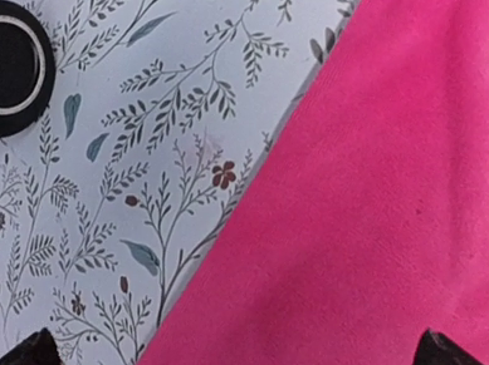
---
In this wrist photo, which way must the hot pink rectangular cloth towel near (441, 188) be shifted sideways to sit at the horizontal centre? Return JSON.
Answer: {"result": "left"}
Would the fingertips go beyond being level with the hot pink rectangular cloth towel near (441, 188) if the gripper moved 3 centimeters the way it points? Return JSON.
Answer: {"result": false}
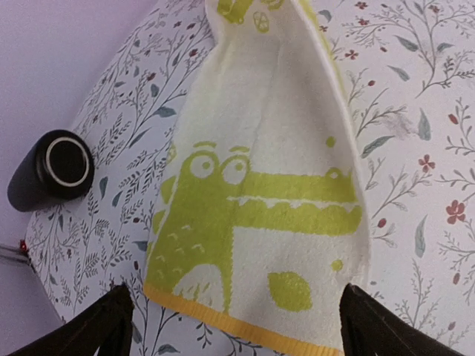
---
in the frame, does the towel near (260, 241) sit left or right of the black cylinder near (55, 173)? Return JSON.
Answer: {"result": "right"}
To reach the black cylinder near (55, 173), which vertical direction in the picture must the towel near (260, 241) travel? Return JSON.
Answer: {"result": "up"}
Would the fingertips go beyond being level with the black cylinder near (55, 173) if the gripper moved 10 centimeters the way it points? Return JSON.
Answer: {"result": false}
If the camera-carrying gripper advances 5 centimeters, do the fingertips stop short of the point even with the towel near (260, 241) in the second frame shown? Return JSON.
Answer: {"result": true}
